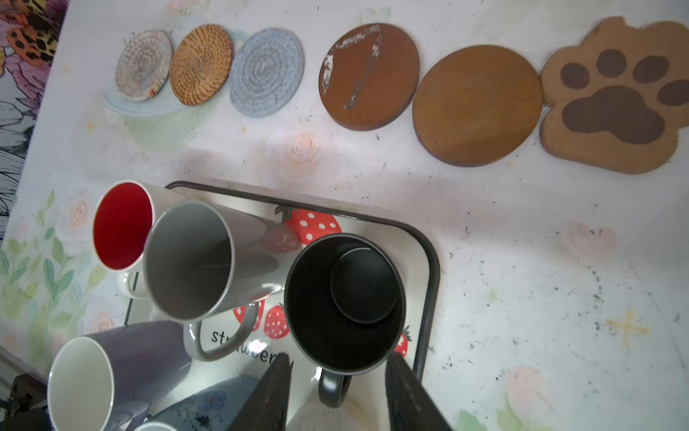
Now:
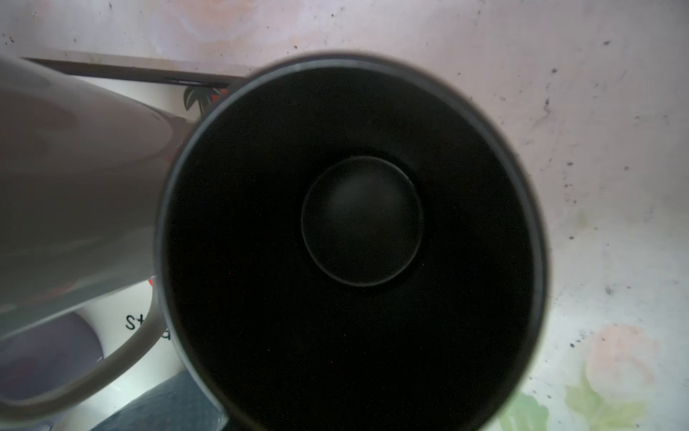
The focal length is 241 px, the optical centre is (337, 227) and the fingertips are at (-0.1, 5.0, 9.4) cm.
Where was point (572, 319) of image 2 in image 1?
[494, 360]
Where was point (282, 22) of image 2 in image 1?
[330, 177]
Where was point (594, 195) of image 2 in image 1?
[498, 281]
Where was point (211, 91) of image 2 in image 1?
[291, 208]
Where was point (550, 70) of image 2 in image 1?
[466, 212]
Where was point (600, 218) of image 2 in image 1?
[503, 295]
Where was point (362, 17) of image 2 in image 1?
[371, 178]
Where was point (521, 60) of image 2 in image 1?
[451, 206]
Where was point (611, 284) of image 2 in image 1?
[515, 337]
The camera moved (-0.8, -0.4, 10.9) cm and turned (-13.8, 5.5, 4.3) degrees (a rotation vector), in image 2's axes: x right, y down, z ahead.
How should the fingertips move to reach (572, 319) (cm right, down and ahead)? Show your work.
Match in image 1: (494, 360)
Lens distortion: small
Without the rotation = (494, 360) rotated by (13.8, -5.5, -4.3) degrees = (457, 278)
Shift in x = 457 − 572 = -115 px
Pixels from centre = 457 − 337 = 120 px
Depth = (focal length × move right − pixels from centre × move ahead) / shift = (241 × (-0.8) − 120 × 10.9) / (-115) = (-192.8 − 1308) / (-115) = -1500.8 / (-115) = 13.1 cm
Right of the camera ≈ 12.8 cm
Down from the camera ≈ 4.6 cm
Offset = (right, down, depth) − fingertips = (12.8, 4.6, 13.1) − (-0.1, 5.0, 9.4) = (12.9, -0.4, 3.7) cm
Between the fingers? no
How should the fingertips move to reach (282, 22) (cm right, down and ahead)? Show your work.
Match in image 1: (330, 177)
Lens distortion: small, but non-square pixels can throw off triangulation
Depth ≈ 13.7 cm
Right of the camera ≈ -3.1 cm
Down from the camera ≈ -10.9 cm
Offset = (right, down, depth) − fingertips = (-3.1, -10.9, 13.7) − (-0.1, 5.0, 9.4) = (-3.0, -15.9, 4.3) cm
Between the fingers? no
